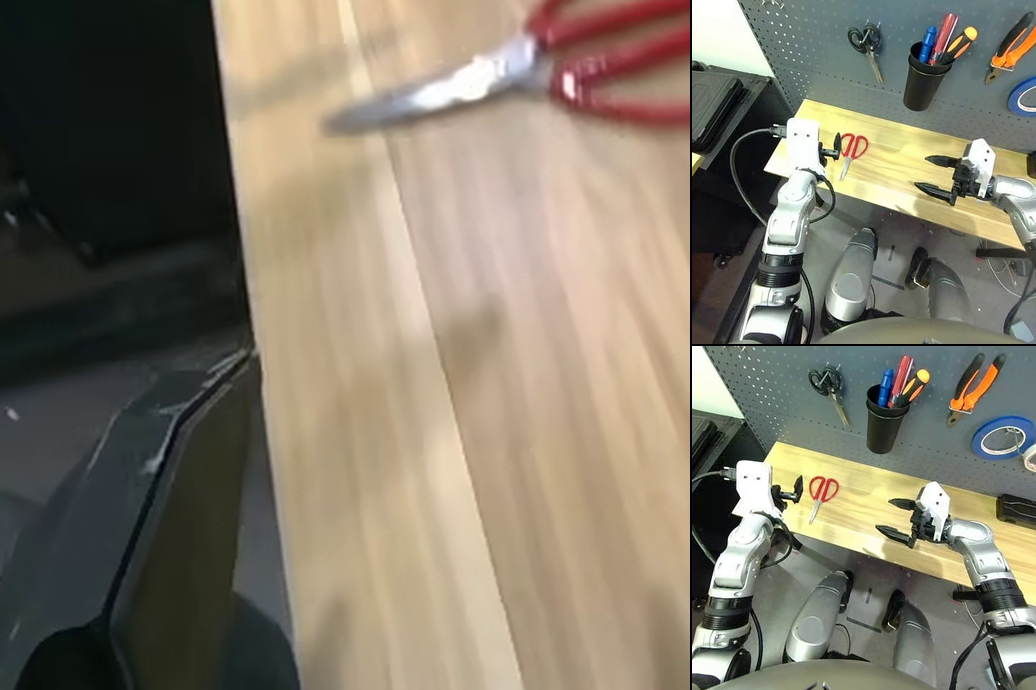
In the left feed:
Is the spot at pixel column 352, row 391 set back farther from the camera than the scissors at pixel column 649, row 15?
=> No.
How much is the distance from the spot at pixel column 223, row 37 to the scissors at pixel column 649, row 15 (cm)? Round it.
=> Roughly 16 cm.
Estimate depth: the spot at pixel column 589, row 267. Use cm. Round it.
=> Roughly 28 cm.
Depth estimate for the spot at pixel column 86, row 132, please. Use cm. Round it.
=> Roughly 94 cm.
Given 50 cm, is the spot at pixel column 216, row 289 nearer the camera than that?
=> No.
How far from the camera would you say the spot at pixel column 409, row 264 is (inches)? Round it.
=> Roughly 12 in.
